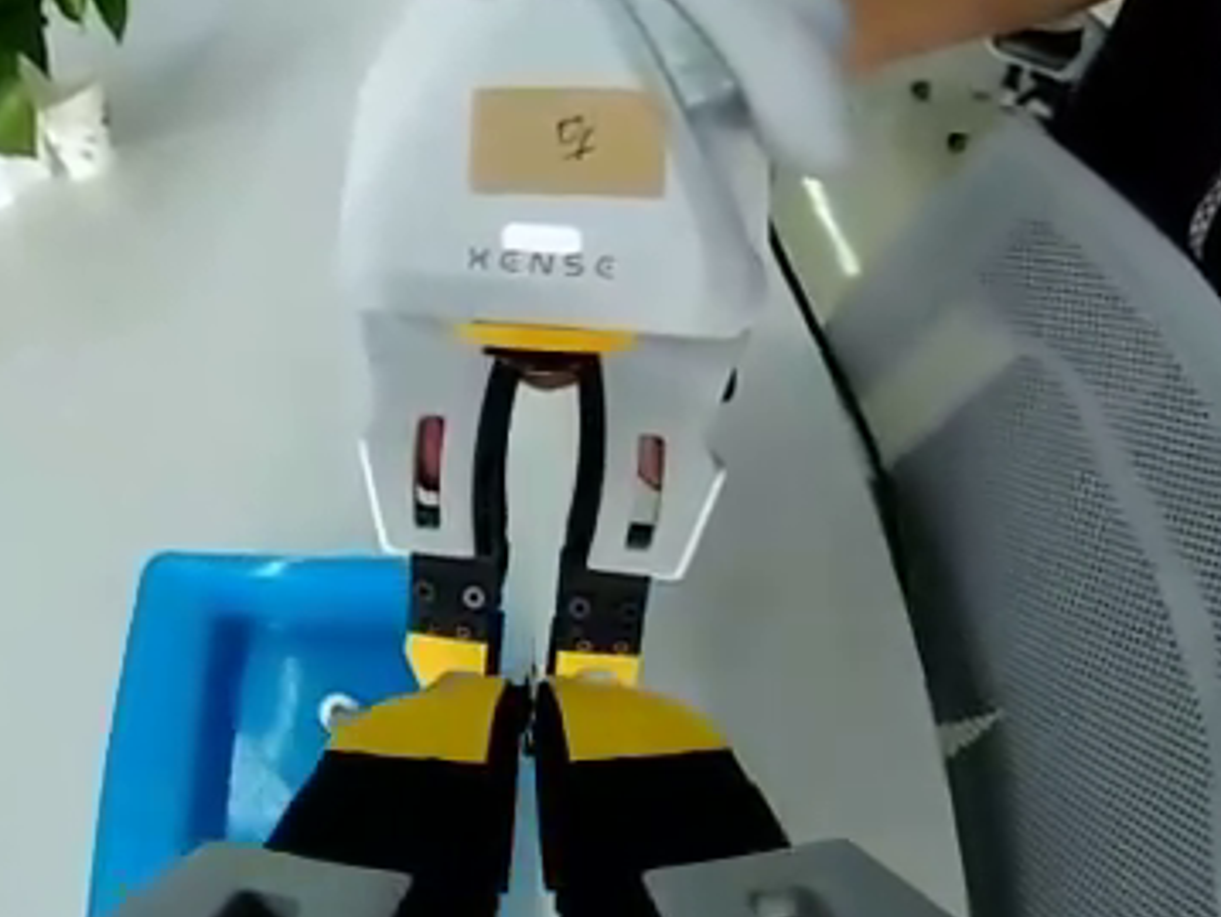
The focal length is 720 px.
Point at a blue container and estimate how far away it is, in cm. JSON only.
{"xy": [247, 642], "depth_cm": 26.5}
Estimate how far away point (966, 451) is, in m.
0.304
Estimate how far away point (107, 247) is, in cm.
45.2
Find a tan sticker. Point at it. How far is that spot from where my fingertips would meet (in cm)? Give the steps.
Where the fingertips would meet: at (544, 694), depth ≈ 11.6 cm
Tan sticker: at (564, 144), depth ≈ 9.1 cm
Forward = object depth − fingertip depth = 9.1 − 11.6 = -2.5 cm
Right of the fingertips ≈ 0.2 cm
Down from the fingertips ≈ -8.6 cm
Total distance = √(forward² + right² + down²) = √((-2.5)² + 0.2² + (-8.6)²) = 9.0 cm
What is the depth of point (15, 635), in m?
0.261
